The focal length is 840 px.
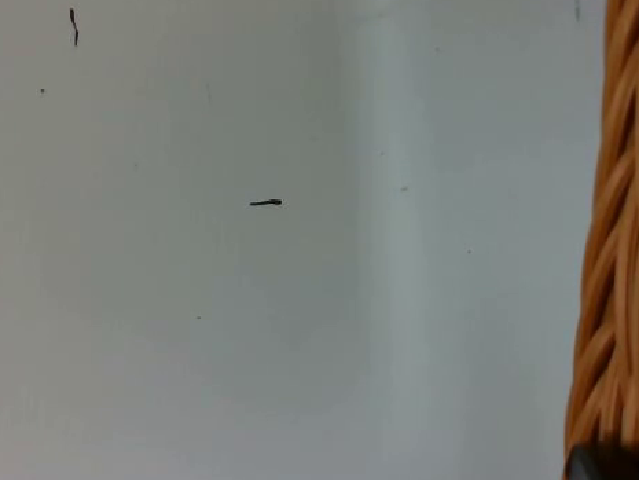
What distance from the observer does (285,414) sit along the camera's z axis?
375 millimetres

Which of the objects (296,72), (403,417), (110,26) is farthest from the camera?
(403,417)

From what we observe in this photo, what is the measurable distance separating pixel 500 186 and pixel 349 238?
0.085m

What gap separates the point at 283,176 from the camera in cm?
36.6

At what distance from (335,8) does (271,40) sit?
1.32 inches

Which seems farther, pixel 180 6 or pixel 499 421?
pixel 499 421

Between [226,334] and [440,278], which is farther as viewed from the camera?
[440,278]

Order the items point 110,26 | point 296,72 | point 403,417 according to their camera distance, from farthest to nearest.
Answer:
point 403,417 → point 296,72 → point 110,26

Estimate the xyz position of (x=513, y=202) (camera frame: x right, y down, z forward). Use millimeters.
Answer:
(95, -18, 415)

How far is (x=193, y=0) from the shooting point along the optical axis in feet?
1.135

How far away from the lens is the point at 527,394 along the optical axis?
1.400 ft

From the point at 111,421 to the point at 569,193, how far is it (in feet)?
0.812

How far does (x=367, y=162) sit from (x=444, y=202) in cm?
4.5

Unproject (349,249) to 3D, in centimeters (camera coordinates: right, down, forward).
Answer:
(1.4, 0.4, 38.2)

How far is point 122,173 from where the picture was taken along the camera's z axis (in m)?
0.339

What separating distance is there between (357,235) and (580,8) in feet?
0.535

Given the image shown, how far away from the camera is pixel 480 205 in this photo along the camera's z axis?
408 mm

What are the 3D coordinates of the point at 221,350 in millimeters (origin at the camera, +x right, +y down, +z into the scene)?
(-42, 47, 361)

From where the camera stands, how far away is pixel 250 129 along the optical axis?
1.178 ft

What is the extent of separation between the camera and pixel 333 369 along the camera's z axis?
0.383 meters

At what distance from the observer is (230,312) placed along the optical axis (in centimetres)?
36.1

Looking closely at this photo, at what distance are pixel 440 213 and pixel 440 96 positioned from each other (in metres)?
0.054
